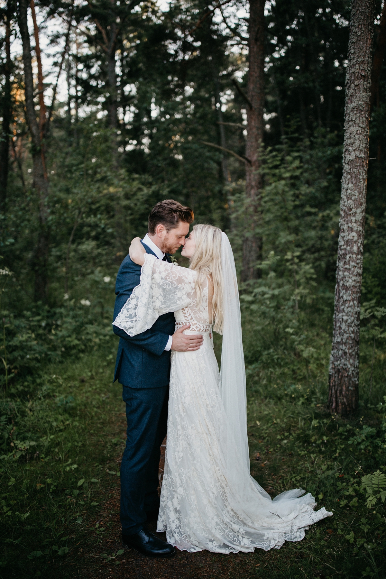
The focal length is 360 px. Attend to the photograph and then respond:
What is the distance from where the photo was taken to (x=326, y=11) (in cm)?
1225

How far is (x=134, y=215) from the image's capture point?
1007 centimetres

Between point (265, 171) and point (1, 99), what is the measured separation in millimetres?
6105

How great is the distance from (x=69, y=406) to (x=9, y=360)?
1.15 m

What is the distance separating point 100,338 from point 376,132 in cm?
884

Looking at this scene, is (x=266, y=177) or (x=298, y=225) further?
(x=298, y=225)

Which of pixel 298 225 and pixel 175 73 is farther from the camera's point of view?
pixel 175 73

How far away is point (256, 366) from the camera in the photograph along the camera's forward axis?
5.07 m

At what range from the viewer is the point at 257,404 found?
4.48 m

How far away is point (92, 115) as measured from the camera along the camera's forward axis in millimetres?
7855

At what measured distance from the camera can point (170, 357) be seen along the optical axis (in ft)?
9.11

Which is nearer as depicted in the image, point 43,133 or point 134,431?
point 134,431

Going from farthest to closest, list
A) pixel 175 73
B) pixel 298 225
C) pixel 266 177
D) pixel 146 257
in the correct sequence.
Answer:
pixel 175 73 > pixel 298 225 > pixel 266 177 > pixel 146 257

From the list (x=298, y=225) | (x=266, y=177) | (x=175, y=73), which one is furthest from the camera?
(x=175, y=73)

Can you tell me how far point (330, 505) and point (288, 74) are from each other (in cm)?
1443

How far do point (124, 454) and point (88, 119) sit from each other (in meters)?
7.14

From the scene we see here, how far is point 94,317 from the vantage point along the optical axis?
6820 mm

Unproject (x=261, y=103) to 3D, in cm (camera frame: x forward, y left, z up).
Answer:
(759, -144, 391)

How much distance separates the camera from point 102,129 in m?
7.61

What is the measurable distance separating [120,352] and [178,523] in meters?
1.30

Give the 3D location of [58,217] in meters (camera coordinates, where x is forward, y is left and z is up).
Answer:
(6.97, 2.59, 1.39)

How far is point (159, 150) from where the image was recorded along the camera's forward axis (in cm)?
1408

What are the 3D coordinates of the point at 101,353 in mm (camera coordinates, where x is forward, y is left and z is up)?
(5836, 1483, -1041)
